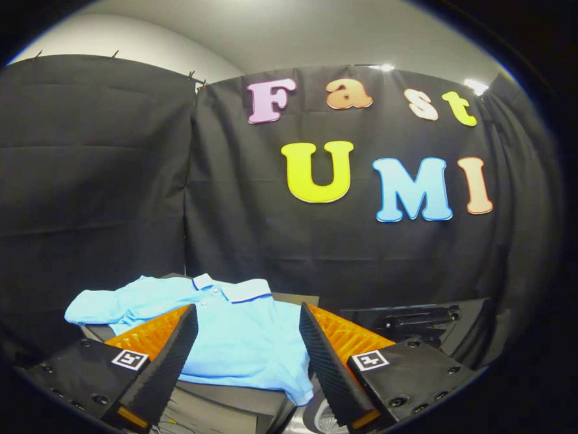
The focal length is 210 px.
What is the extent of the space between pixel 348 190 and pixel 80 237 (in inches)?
42.14

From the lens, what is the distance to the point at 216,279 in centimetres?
92.0

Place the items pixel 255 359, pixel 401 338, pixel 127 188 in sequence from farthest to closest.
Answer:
pixel 127 188 → pixel 401 338 → pixel 255 359

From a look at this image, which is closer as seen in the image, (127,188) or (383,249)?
(127,188)

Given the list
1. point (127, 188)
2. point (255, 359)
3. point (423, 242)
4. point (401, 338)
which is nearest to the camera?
point (255, 359)

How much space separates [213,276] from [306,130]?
90.5 cm

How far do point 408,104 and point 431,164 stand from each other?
0.38 m

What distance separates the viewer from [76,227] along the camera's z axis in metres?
0.45

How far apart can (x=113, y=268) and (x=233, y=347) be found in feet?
2.27

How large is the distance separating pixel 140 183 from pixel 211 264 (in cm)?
52.4

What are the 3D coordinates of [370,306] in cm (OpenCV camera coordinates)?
(38.4, 45.1, 82.9)

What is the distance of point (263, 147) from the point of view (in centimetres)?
95.2

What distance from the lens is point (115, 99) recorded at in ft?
1.76

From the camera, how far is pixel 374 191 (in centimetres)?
85.1

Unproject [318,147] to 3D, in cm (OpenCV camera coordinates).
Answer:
(14.4, -35.9, 92.0)

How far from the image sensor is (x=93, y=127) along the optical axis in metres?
0.47

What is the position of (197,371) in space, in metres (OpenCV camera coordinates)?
(-0.085, 0.183, 0.145)

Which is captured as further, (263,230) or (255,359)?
(263,230)

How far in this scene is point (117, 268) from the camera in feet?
1.91

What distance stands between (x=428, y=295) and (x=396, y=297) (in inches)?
6.68

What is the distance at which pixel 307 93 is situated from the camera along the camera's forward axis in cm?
93.3

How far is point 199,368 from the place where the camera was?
150 mm

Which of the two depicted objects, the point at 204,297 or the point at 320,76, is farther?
the point at 320,76
